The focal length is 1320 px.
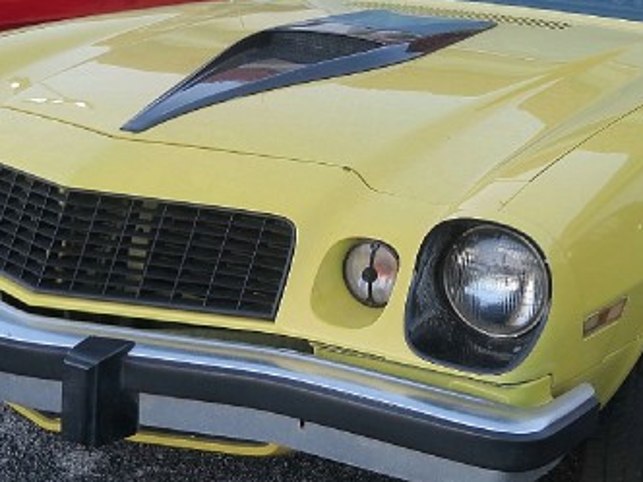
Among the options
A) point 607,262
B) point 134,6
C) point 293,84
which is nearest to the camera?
point 607,262

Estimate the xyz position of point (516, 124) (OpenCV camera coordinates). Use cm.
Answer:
(39, -23, 263)

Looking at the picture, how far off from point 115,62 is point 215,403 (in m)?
1.09

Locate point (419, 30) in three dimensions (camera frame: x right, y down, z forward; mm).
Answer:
(250, -541, 3352)

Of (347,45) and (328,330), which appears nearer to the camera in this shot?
(328,330)

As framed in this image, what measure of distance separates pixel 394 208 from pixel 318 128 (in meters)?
0.34

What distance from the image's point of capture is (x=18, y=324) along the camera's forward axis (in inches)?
97.4

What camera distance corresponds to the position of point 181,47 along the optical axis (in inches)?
126

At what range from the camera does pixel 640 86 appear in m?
2.92

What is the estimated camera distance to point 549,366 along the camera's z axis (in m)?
2.20

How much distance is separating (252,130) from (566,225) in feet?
2.29

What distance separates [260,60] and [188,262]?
2.52 ft

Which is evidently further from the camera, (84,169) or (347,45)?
(347,45)

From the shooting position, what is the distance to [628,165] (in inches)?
95.5

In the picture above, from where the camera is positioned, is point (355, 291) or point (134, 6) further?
point (134, 6)

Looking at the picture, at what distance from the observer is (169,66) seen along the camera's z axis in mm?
3015

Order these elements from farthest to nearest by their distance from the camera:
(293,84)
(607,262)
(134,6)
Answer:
(134,6) → (293,84) → (607,262)

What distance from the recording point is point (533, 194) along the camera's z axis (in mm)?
2270

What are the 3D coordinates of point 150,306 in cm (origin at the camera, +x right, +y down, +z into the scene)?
(-31, 12, 243)

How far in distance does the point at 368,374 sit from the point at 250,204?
39 cm

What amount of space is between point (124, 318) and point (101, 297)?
6cm

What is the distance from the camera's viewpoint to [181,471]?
3.08m

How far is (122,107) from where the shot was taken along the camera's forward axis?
109 inches
